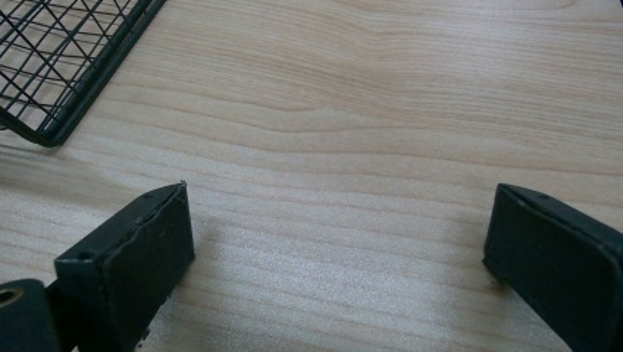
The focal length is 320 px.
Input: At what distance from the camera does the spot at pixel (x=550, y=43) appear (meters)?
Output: Roughly 0.138 m.
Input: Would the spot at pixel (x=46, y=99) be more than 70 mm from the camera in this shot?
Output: Yes.
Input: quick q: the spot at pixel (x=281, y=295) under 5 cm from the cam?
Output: No.
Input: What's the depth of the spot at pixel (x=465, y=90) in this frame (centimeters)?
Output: 12.6 cm or so.
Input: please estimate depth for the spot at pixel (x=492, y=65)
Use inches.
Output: It's roughly 5.2 in from the lens.
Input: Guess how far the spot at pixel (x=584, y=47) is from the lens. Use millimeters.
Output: The spot at pixel (x=584, y=47) sits about 137 mm away.
